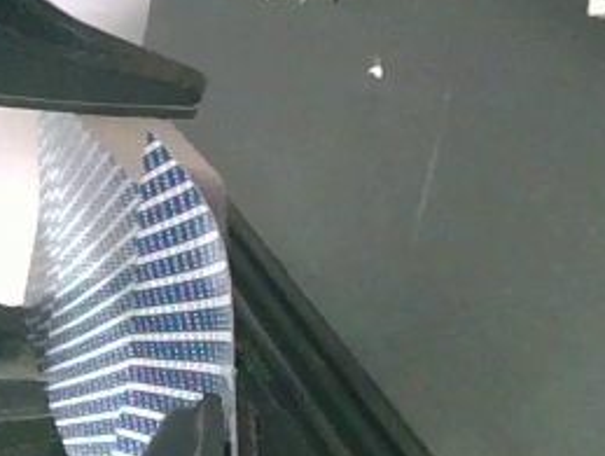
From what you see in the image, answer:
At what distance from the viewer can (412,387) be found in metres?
0.358

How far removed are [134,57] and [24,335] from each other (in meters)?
0.077

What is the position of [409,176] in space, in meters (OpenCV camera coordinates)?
(0.040, -0.020, 0.355)

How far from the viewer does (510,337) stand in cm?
31.3

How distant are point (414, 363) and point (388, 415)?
0.093 ft

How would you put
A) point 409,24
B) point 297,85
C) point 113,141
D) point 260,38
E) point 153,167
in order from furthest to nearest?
1. point 260,38
2. point 297,85
3. point 409,24
4. point 113,141
5. point 153,167

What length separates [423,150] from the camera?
0.347 metres

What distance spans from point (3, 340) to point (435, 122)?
0.186 metres

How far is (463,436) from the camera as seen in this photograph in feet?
1.095

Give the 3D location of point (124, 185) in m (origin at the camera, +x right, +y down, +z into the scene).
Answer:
(-0.030, -0.007, 0.153)

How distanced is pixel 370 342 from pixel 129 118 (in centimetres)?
22.8

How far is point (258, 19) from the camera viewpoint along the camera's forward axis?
45.2 centimetres

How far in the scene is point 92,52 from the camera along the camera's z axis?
16.7 cm

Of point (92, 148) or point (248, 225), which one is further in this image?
point (248, 225)

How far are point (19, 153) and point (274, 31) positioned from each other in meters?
0.316

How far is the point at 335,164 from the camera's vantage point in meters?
0.398

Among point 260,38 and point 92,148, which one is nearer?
point 92,148

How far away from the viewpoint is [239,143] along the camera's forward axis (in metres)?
0.473

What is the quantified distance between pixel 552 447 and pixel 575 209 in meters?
0.074

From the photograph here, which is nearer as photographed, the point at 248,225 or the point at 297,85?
the point at 297,85

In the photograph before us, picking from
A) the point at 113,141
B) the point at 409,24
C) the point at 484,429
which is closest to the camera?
the point at 113,141

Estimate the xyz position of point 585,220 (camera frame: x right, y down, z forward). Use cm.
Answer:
(8.3, -0.3, 28.3)

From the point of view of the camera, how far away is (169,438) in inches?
3.23
